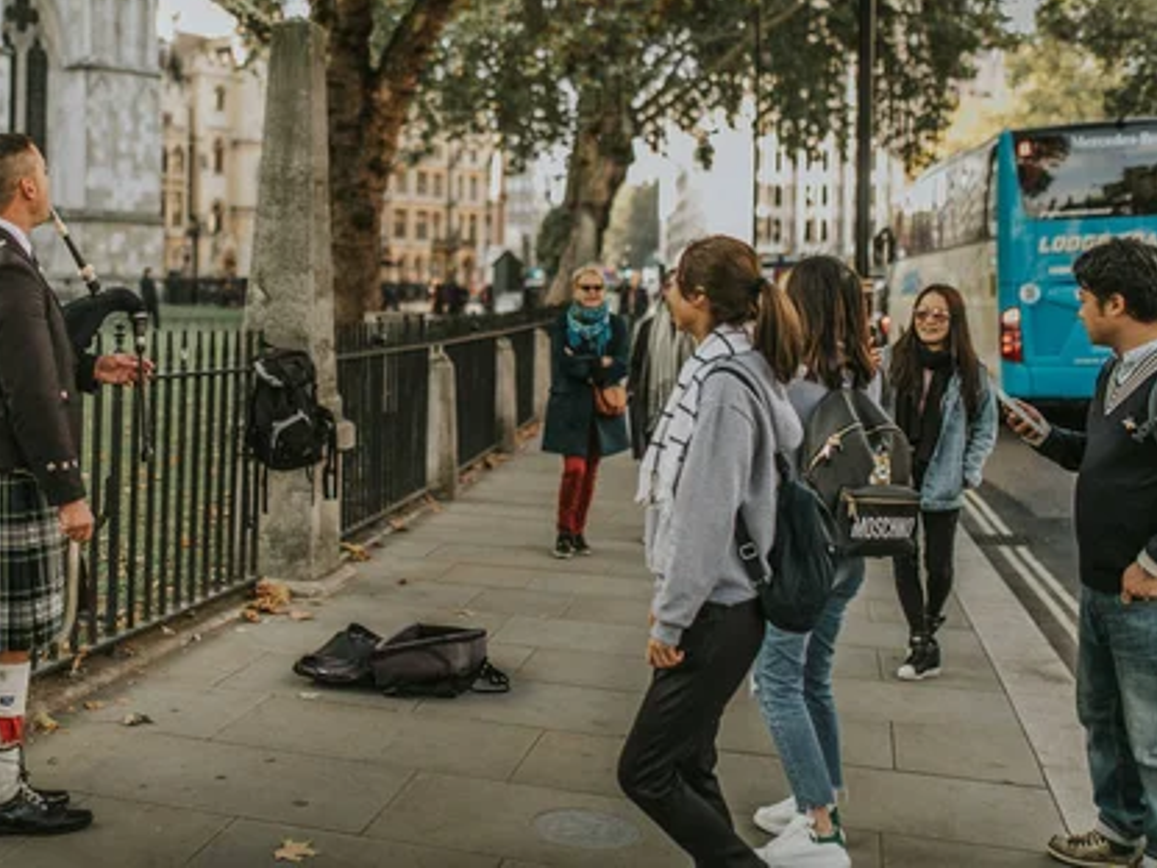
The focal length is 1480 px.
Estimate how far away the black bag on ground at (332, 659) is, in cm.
609.4
